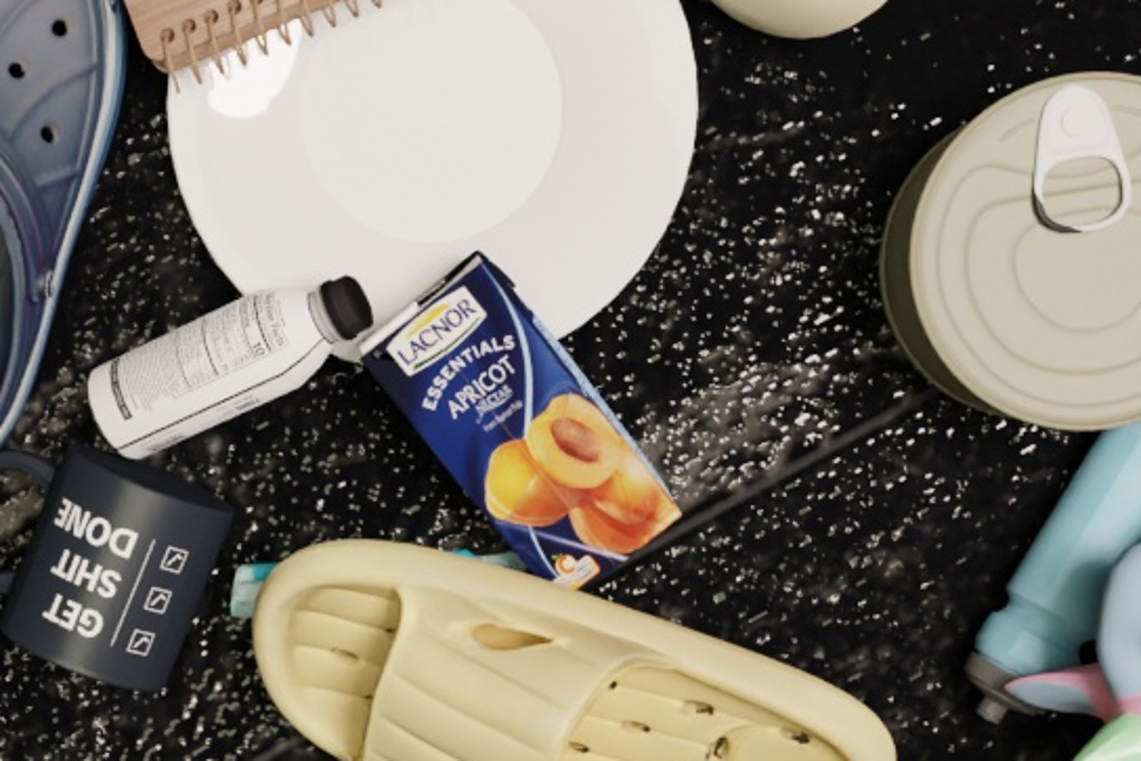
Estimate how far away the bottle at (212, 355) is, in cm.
75.7
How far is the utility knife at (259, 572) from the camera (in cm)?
79.0
